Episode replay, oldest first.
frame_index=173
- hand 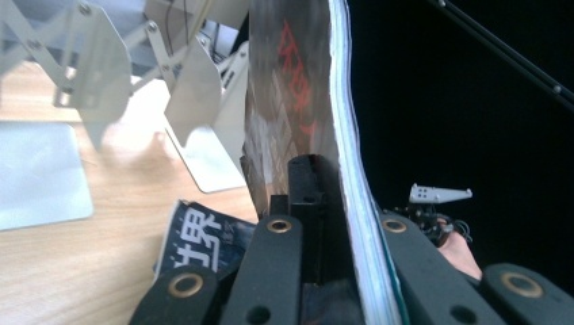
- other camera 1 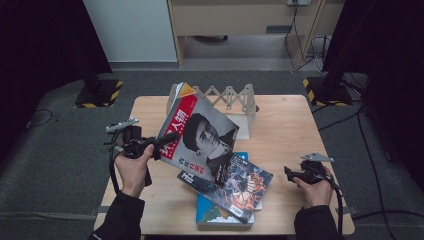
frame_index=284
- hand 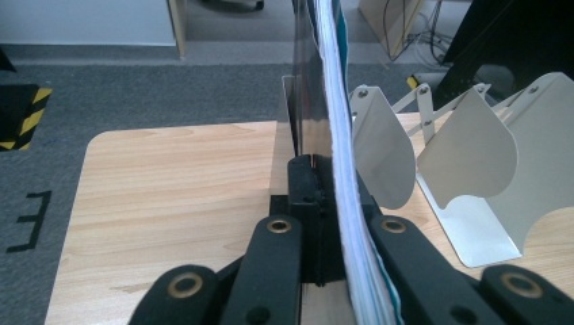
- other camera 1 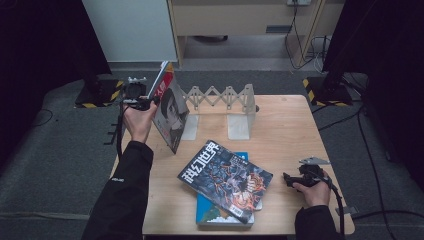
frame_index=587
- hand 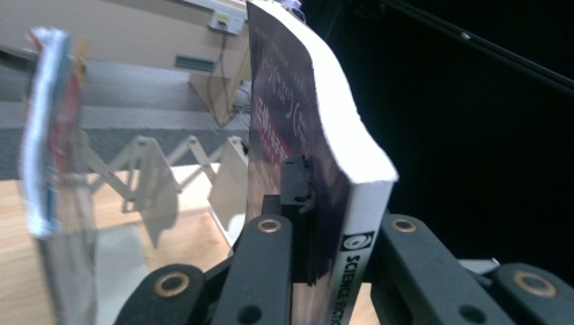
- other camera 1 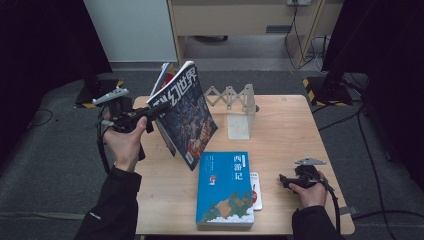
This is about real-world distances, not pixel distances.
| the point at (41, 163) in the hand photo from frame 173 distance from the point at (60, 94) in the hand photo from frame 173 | 8.3 cm |
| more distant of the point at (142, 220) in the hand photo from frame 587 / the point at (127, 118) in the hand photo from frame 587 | The point at (127, 118) in the hand photo from frame 587 |
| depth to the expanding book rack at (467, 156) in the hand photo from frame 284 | 31.2 cm |
